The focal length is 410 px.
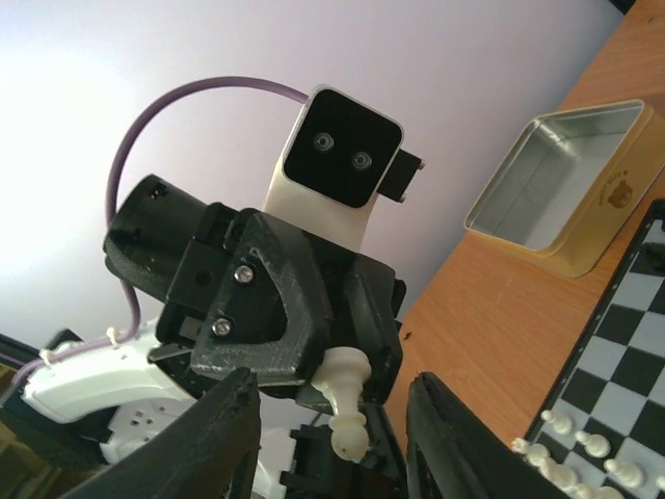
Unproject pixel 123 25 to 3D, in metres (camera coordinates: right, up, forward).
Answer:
(-0.302, 0.320, 0.580)

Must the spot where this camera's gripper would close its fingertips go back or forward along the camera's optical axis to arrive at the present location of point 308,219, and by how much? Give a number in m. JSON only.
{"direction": "forward", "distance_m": 0.083}

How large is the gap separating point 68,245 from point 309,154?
64.0cm

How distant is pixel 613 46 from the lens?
0.577 metres

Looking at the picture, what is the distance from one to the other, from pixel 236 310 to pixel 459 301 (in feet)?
1.587

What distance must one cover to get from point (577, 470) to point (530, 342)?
14.4 centimetres

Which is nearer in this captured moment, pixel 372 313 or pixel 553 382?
pixel 372 313

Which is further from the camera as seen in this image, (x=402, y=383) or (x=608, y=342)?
(x=402, y=383)

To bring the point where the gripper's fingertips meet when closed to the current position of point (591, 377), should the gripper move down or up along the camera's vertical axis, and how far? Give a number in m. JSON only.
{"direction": "down", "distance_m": 0.076}

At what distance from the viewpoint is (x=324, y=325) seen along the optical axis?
9.8cm

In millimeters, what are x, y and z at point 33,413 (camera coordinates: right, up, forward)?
(-279, -155, 376)

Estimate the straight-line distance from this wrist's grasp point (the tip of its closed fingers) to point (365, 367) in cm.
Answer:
0.8

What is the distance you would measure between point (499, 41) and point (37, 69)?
0.697 meters

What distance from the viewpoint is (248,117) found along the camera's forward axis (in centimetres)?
62.9

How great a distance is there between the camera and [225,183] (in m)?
0.652

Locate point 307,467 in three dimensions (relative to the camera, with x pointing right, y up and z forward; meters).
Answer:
(-0.026, -0.227, 0.417)

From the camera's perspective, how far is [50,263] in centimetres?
65.8

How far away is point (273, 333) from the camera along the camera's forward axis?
0.496 ft

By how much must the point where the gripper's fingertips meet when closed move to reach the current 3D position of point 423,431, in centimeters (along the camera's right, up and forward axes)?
(1.7, -0.4, -1.5)

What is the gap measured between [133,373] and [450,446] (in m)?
0.319

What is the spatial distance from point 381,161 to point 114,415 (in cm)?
39.9

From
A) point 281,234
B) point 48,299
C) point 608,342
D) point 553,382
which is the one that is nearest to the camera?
point 281,234

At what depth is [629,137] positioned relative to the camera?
0.388m

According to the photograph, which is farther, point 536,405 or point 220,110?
point 220,110

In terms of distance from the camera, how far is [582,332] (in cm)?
36.6

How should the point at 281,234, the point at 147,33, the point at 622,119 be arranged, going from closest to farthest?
the point at 281,234
the point at 622,119
the point at 147,33

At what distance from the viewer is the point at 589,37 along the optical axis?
64.9 cm
